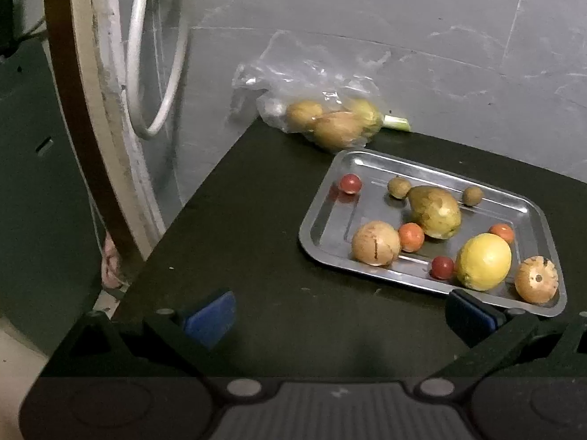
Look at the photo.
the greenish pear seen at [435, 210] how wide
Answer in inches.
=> ~2.2 inches
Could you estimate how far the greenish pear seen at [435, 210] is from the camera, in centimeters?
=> ~34.6 centimeters
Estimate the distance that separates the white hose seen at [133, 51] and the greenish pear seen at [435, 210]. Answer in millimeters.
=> ~410 millimeters
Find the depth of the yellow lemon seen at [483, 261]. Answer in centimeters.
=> ~29.6 centimeters
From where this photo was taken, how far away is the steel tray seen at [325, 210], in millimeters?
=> ~372 millimeters
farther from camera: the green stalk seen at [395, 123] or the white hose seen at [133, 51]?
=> the green stalk
